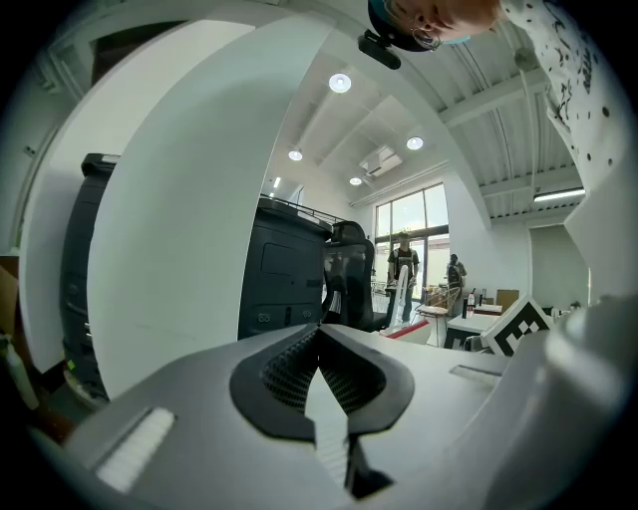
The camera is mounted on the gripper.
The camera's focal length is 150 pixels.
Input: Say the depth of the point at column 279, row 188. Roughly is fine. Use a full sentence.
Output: The distance from the camera to the point at column 279, row 188 comes out to 6.2 m.
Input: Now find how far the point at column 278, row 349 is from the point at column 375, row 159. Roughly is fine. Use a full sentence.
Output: The actual distance between the point at column 375, row 159 and the point at column 278, row 349 is close to 6.2 m.
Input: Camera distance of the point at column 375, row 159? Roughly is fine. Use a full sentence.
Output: Along the camera's viewing axis, the point at column 375, row 159 is 4.9 m out.
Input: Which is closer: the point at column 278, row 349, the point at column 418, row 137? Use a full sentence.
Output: The nearer to the camera, of the point at column 278, row 349 and the point at column 418, row 137, is the point at column 278, row 349.
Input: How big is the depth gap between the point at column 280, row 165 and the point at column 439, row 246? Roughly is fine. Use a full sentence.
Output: Depth-wise, the point at column 280, row 165 exceeds the point at column 439, row 246 by 1.5 m.
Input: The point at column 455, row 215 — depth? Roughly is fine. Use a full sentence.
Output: Measured from the camera, the point at column 455, row 215 is 3.7 m away.
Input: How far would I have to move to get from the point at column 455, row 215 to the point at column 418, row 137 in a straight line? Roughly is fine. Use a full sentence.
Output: Between the point at column 455, row 215 and the point at column 418, row 137, the distance is 2.7 m.
